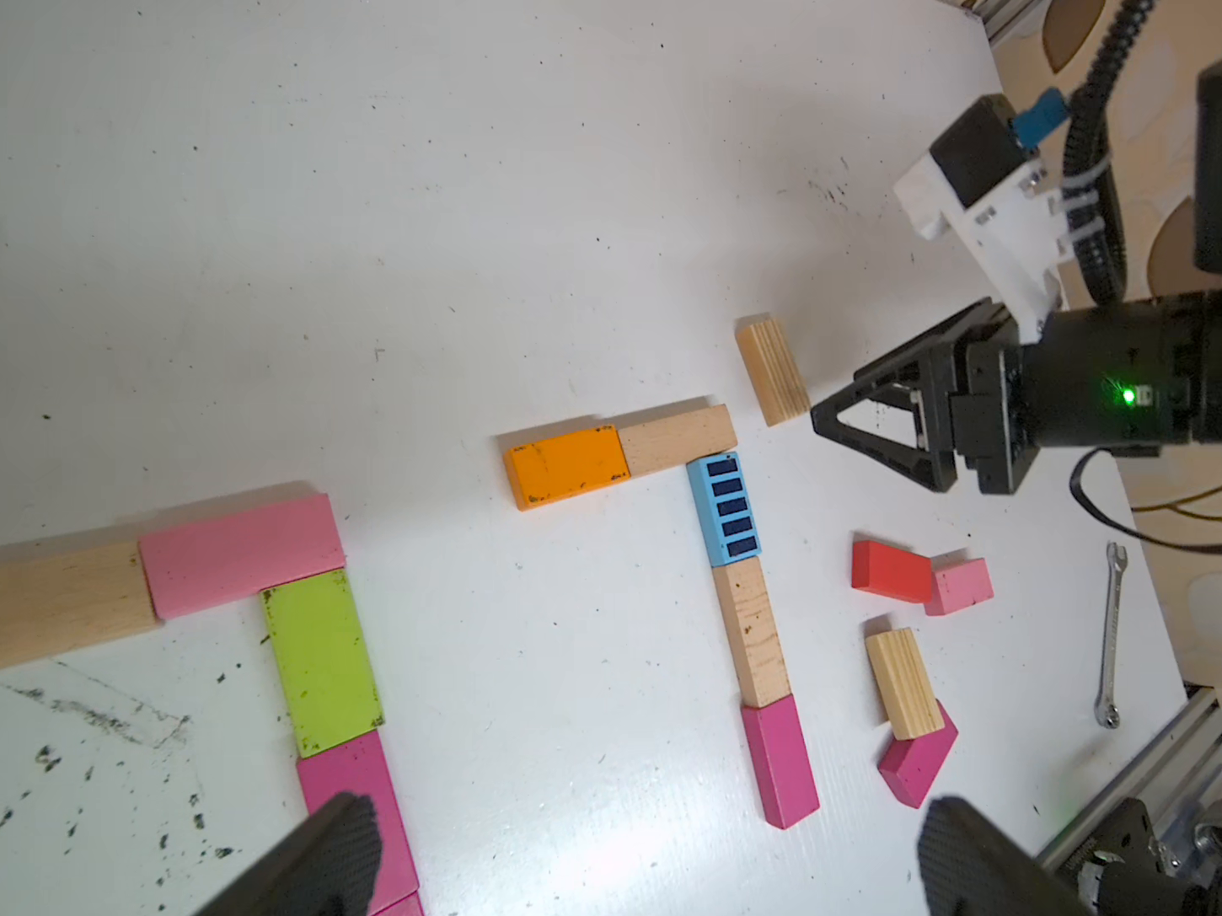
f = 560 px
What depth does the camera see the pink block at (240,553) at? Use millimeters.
Approx. 208 millimeters
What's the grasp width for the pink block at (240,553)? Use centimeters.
Approx. 2.9 centimeters
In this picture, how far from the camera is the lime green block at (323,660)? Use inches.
Approx. 8.4 inches
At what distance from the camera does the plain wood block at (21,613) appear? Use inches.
Approx. 7.1 inches
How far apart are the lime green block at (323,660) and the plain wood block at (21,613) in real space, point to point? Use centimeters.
Approx. 8.7 centimeters
